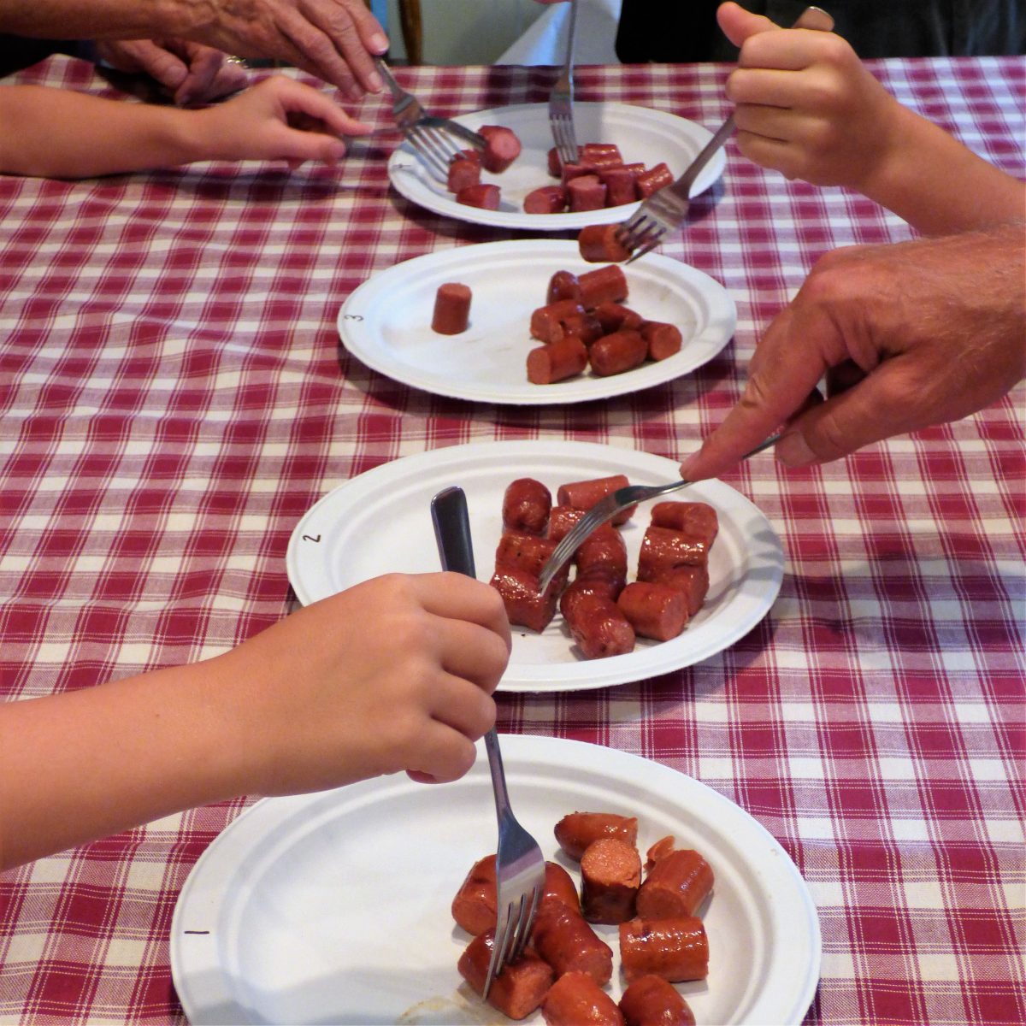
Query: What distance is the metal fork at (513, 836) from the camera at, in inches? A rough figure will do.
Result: The metal fork at (513, 836) sits about 25 inches away.
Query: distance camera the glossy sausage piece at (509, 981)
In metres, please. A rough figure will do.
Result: 0.62 metres or so.
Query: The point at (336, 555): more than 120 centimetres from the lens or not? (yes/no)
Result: No.
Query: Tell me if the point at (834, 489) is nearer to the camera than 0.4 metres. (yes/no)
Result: No.
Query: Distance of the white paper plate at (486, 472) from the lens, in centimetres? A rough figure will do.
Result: About 89 centimetres.
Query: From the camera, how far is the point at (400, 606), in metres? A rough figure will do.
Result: Estimated at 0.59 metres.
